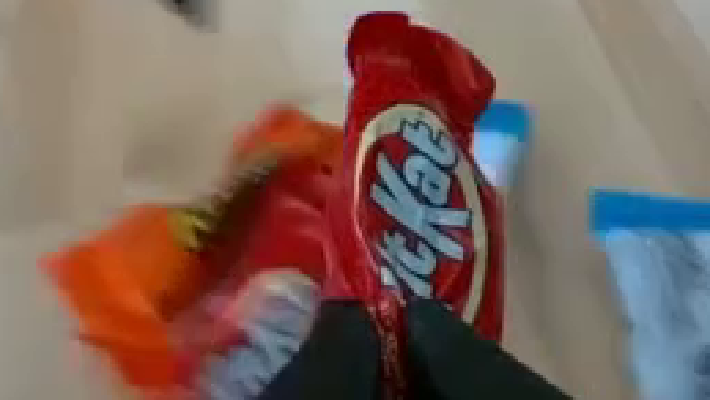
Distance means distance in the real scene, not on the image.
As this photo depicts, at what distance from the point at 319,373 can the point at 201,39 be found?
0.669ft

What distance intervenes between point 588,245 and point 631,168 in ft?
0.088

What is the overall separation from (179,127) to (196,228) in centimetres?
6.4

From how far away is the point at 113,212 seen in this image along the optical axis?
0.739 ft

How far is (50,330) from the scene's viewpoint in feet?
0.662

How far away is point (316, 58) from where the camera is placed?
26.0 centimetres

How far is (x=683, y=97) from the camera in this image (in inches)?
9.19

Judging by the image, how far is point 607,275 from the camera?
0.649 ft

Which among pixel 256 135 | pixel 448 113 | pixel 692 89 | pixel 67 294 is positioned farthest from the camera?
pixel 692 89

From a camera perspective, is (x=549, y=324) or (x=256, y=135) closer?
(x=549, y=324)

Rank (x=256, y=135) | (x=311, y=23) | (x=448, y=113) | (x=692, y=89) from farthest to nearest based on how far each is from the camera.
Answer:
(x=311, y=23) → (x=692, y=89) → (x=256, y=135) → (x=448, y=113)

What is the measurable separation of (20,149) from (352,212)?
16.1 cm

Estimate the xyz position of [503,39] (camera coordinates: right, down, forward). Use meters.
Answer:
(0.042, -0.046, 0.257)

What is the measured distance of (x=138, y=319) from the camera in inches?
7.12

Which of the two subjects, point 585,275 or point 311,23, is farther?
point 311,23

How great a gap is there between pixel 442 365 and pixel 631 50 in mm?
184

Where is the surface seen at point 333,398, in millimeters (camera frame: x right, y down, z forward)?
(-2, 17, 78)

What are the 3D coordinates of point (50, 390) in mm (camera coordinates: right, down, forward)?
(-66, 42, 191)

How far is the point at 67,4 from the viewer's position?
0.961 ft

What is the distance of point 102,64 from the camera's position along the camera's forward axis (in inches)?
10.55

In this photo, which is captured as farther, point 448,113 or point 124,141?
point 124,141

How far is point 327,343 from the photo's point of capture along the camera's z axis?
92mm

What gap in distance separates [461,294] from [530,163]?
0.113m
